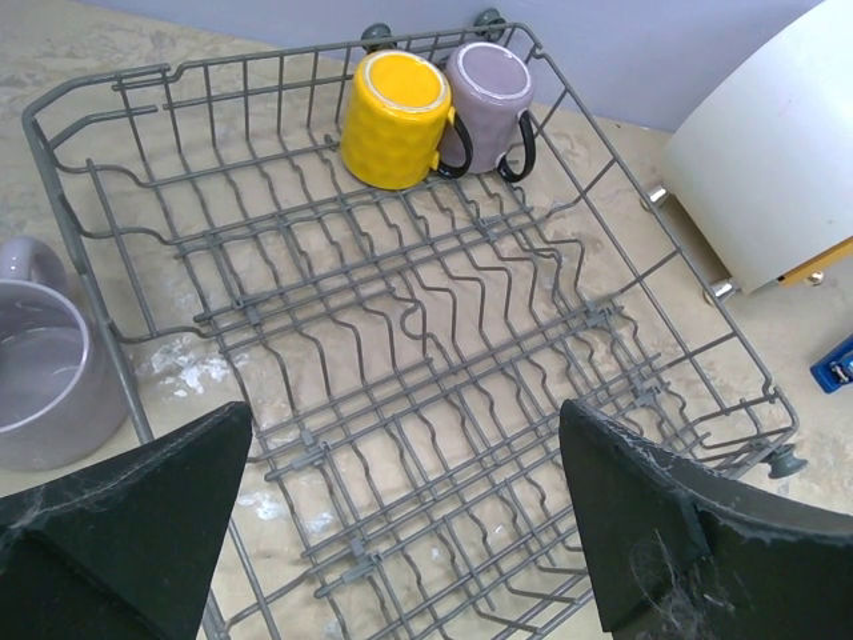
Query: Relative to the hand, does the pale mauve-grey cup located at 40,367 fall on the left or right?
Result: I'd say left.
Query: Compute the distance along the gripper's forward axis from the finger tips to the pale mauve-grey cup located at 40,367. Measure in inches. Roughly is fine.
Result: The pale mauve-grey cup located at 40,367 is 5 in ahead.
